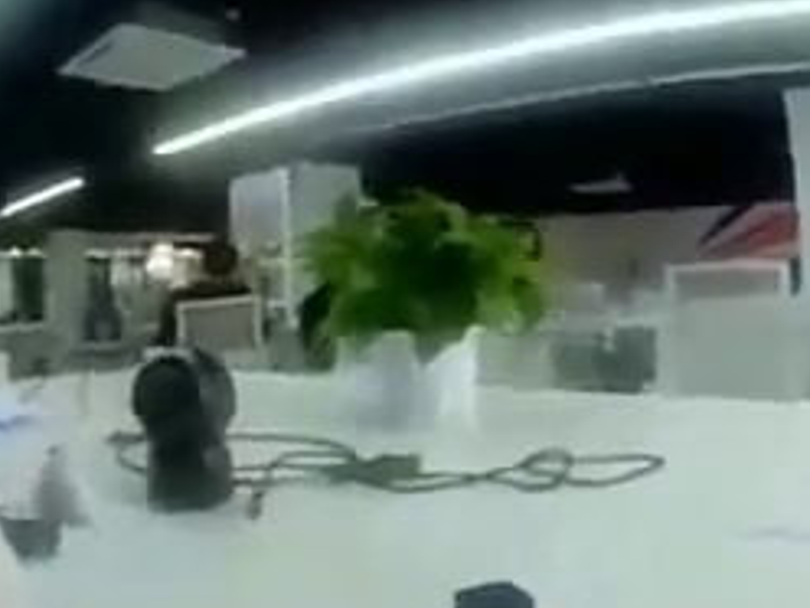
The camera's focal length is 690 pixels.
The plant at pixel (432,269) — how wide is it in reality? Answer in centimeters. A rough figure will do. 27 cm.
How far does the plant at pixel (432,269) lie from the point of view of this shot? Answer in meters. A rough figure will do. 0.86 m.
